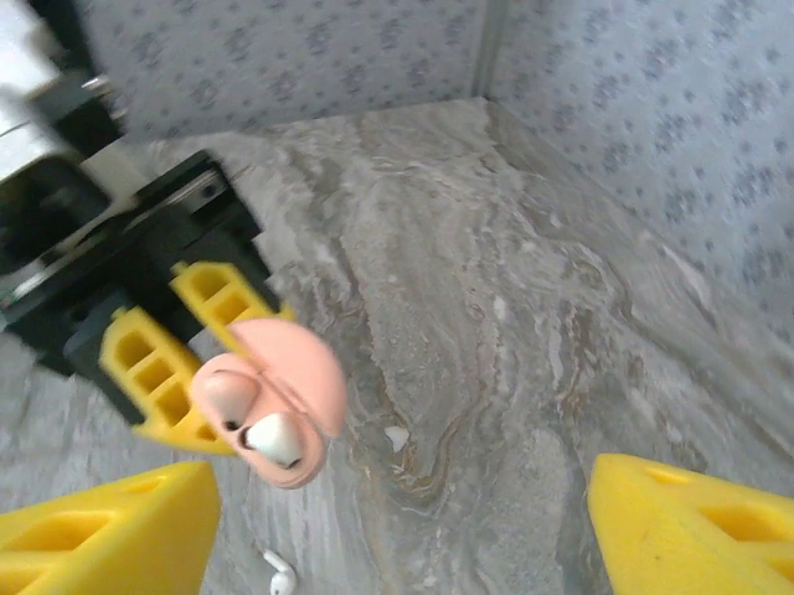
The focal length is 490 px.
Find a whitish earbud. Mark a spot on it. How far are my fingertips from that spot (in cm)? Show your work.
Where the fingertips would meet: at (404, 481), depth ≈ 9.3 cm
Whitish earbud: at (274, 436), depth ≈ 13.7 cm
Forward = object depth − fingertip depth = 13.7 − 9.3 = 4.4 cm
Right of the fingertips ≈ -3.6 cm
Down from the fingertips ≈ 0.4 cm
Total distance = √(forward² + right² + down²) = √(4.4² + (-3.6)² + 0.4²) = 5.7 cm
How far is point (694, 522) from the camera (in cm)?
6.4
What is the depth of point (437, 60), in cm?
81.7
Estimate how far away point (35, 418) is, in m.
0.37
